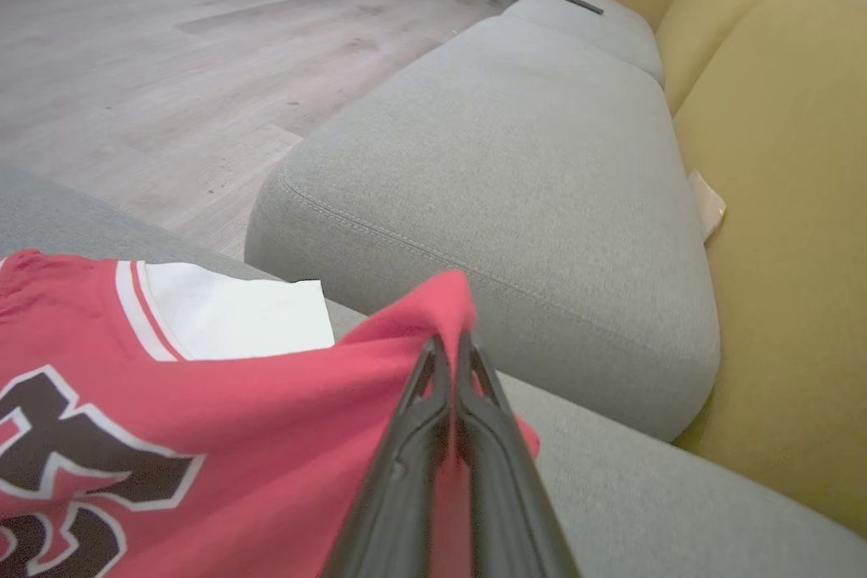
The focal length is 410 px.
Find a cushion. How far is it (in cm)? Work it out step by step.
Location: (493, 170)
Edges: (333, 118), (708, 277)
Size in the image = √((708 − 333)² + (277 − 118)²) = 407 px
Real size ≈ 50.7 cm
Distance from the camera = focal length × real size ÷ size in the image = 410 × 50.7 ÷ 407 = 51.1 cm
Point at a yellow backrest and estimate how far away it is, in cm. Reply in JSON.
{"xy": [828, 113], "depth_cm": 49.6}
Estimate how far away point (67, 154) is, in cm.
82.6
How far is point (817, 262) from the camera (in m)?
0.412
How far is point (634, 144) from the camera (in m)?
0.686
